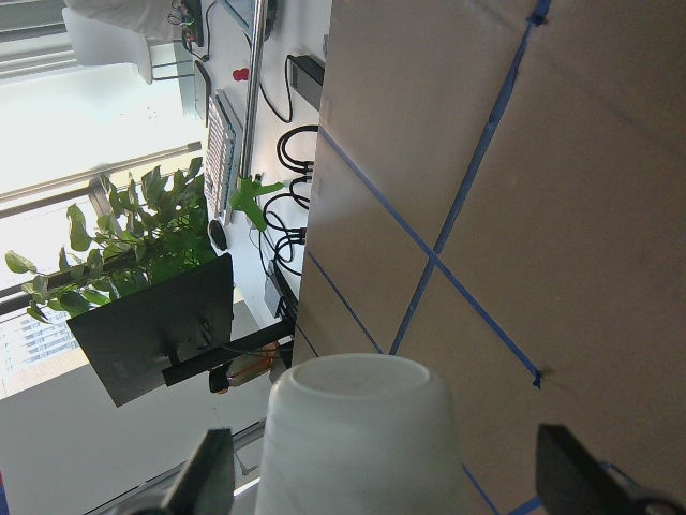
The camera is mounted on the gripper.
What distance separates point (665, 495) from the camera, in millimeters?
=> 383mm
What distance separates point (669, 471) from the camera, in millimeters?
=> 371mm
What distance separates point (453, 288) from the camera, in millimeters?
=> 518mm
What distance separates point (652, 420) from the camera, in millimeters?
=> 368mm
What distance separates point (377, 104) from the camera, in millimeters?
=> 516mm
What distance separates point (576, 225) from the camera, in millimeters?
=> 365mm
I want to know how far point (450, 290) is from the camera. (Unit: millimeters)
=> 523mm
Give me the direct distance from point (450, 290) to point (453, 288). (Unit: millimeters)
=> 6mm
